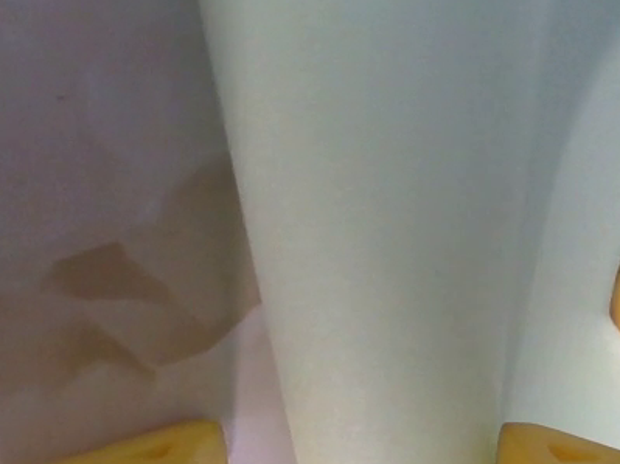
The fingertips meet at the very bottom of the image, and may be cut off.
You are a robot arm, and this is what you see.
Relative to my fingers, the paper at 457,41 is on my right.
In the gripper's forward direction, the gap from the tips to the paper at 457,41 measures 0.6 in.
